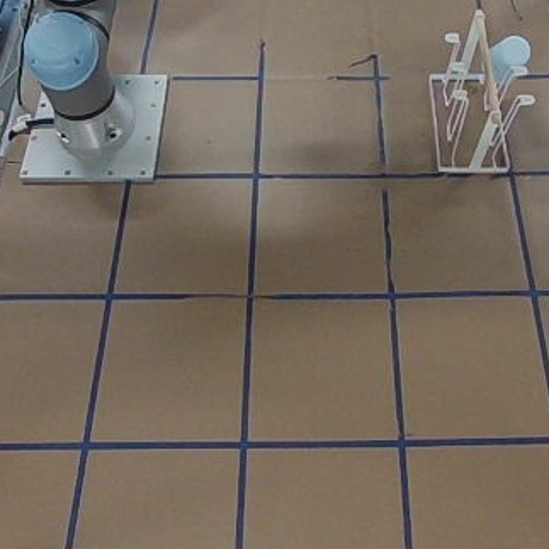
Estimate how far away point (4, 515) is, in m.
0.902
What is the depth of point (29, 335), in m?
1.031
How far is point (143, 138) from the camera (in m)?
1.212
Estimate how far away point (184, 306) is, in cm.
105.7
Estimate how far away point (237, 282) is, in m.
1.077
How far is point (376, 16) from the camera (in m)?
1.383
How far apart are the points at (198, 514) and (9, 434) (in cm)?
31.6
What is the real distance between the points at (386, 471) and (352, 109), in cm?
67.5
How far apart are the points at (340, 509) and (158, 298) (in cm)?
44.1
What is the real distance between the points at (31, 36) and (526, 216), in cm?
90.4
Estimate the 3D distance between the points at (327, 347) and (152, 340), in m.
0.287
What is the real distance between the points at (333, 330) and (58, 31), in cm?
67.2
